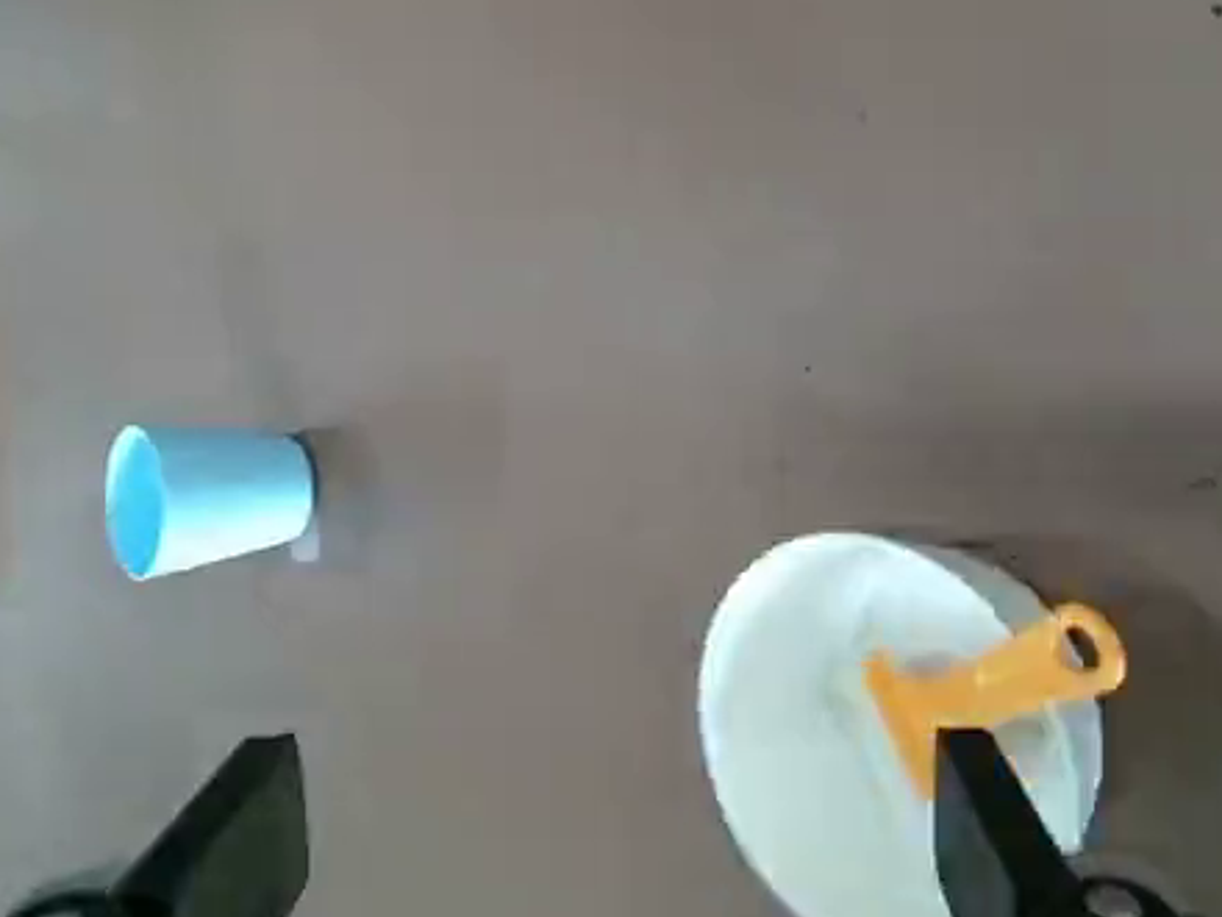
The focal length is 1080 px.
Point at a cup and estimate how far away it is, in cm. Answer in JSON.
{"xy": [193, 496], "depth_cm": 51.2}
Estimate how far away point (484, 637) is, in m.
0.48
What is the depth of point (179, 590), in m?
0.69
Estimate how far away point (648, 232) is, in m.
0.40
